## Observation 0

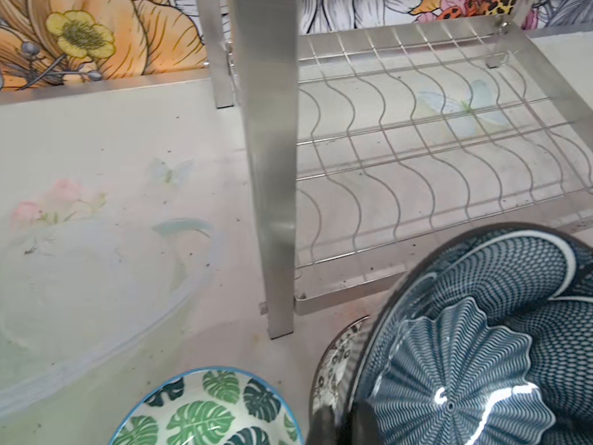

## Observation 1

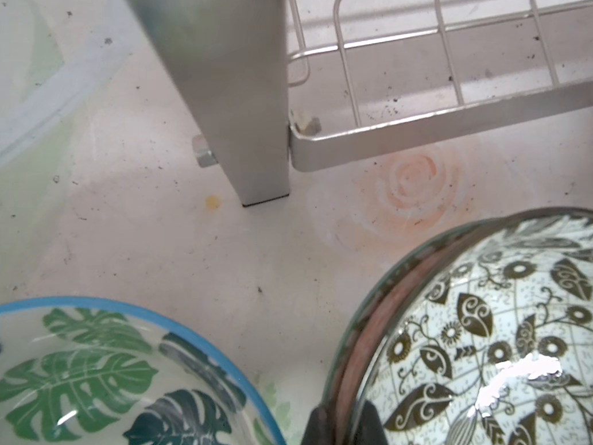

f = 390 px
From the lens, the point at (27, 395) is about 0.14 m away.
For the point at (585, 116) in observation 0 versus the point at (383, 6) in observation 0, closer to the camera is the point at (585, 116) in observation 0.
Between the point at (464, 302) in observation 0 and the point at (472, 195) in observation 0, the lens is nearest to the point at (464, 302) in observation 0.
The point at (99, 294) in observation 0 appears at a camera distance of 0.35 m.
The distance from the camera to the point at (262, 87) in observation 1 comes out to 0.07 m.
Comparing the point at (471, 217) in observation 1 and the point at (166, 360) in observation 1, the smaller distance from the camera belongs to the point at (166, 360) in observation 1.
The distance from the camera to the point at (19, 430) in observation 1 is 0.14 m.
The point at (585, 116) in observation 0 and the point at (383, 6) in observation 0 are 0.29 m apart.
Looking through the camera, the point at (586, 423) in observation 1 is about 0.12 m away.
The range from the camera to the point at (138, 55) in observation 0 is 0.50 m.
